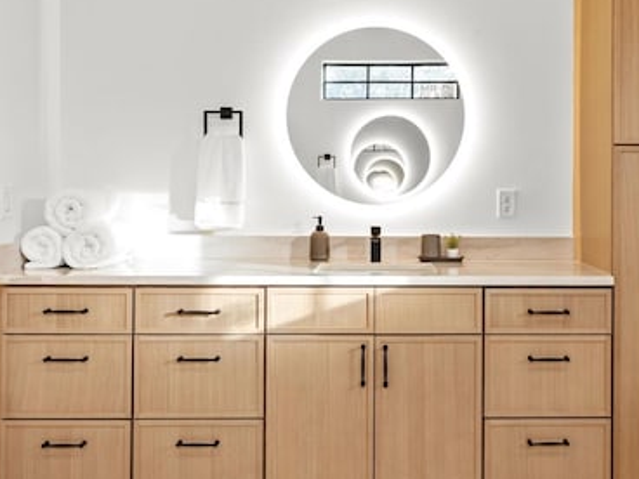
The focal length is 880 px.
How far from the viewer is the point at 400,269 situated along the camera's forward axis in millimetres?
3312

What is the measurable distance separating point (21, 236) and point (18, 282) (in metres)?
0.34

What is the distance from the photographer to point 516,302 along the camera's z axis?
2.96 m

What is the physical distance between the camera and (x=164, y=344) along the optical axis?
305 centimetres

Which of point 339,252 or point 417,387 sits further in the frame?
point 339,252

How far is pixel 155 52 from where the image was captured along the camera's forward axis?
3.60 metres

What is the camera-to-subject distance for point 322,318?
301cm

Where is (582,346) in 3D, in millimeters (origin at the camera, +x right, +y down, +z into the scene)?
(901, 367, 2967)

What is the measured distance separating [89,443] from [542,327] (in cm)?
159

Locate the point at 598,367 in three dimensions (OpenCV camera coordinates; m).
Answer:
(0.95, 0.44, 2.97)

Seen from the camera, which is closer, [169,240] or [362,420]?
[362,420]

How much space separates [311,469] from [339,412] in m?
0.22

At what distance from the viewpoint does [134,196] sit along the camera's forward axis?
3.65 meters

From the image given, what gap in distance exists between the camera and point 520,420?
298cm

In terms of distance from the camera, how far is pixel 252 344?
303 centimetres

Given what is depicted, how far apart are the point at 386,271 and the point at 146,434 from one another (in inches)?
39.9

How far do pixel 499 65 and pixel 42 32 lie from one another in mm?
1854

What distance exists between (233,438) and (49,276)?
84 cm

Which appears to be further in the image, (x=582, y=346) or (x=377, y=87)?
(x=377, y=87)

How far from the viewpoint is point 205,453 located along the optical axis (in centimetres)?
306

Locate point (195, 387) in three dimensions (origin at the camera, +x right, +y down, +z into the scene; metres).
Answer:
(-0.42, 0.50, 3.05)
